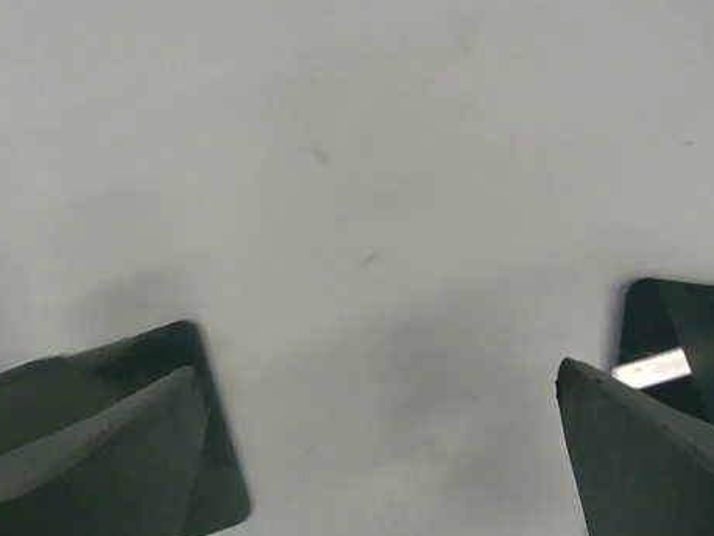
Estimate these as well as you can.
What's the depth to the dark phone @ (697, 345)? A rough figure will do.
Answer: 28 cm.
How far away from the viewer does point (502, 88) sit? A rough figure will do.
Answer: 33 cm.
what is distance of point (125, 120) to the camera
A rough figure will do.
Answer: 38 cm.
